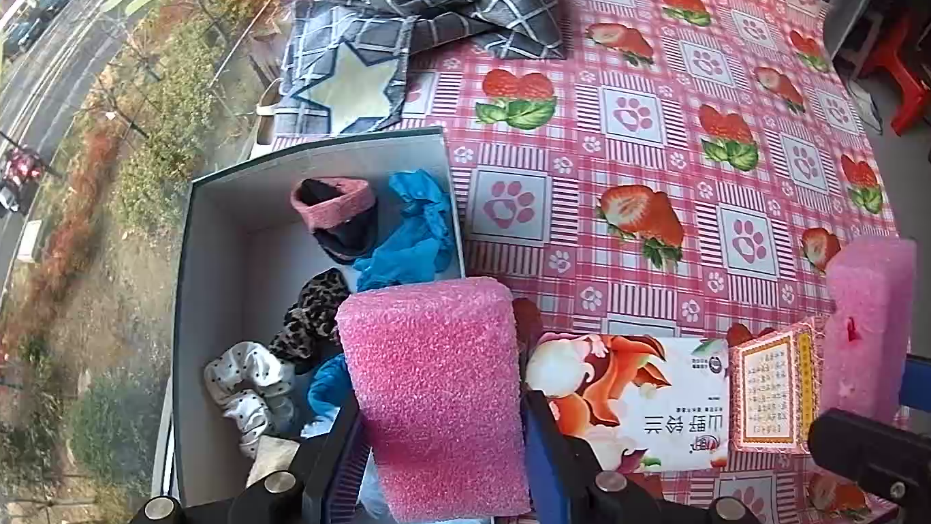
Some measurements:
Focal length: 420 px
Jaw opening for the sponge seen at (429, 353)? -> ~0.047 m
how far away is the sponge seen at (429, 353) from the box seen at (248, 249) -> ~0.314 m
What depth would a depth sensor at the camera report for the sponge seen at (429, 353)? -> ~0.117 m
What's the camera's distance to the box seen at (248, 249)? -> ~0.365 m
